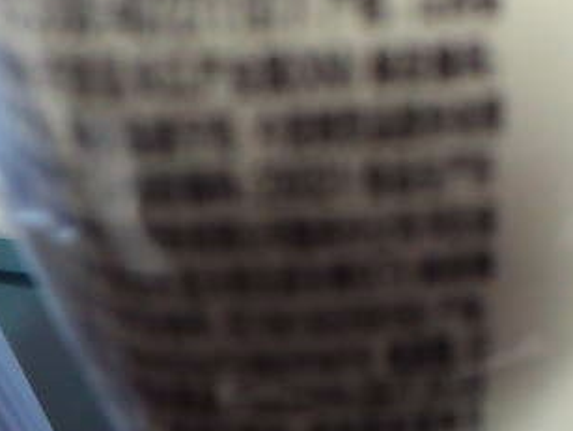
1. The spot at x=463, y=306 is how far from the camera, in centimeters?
5.3 cm or so.
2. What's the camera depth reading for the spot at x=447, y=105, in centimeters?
About 4.6 cm.
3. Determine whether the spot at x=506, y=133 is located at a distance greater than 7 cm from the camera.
Nope.
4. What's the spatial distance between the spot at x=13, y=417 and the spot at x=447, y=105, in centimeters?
10.9 cm
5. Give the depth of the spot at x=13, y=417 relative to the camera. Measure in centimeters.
13.6 cm, roughly.
